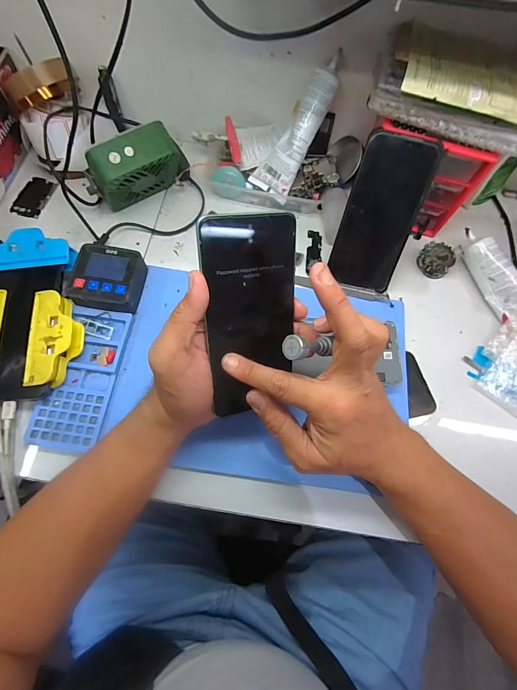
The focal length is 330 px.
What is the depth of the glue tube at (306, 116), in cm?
40.7
